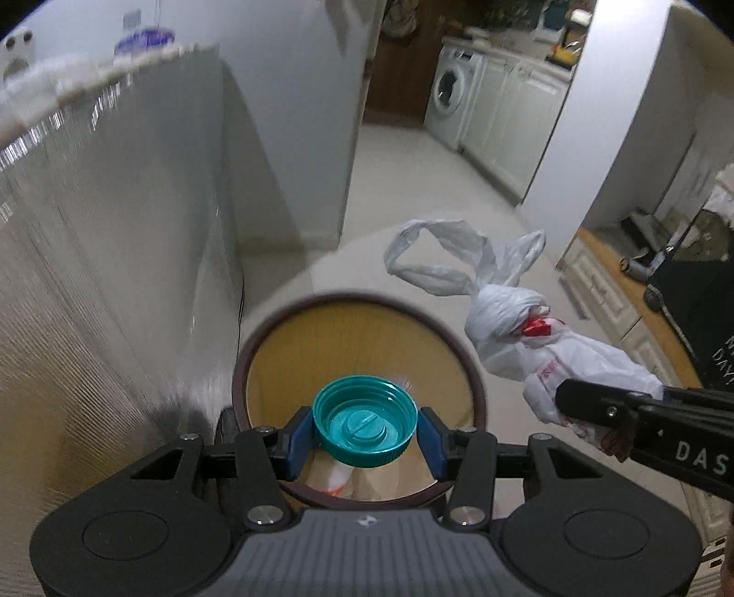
1. how far away is the teal cap at (365, 427) from the camera in this shot
15.2 cm
2. how far away is the round bin at (475, 381) from the camera in this shot
33.9 cm
3. how far away is the surface at (392, 409) from the camera in this shot
15.8 cm
4. how far away is the surface at (350, 207) from the camera in this shot
146.1 cm
5. how far away is the surface at (85, 434) from the camera in this shot
17.1 cm
6. how far away is the surface at (350, 521) from the camera in this shot
5.6 cm
7. Camera distance of the surface at (135, 237)?
27.6 cm
8. I want to know how far the surface at (622, 347) is from the camera.
113.4 cm
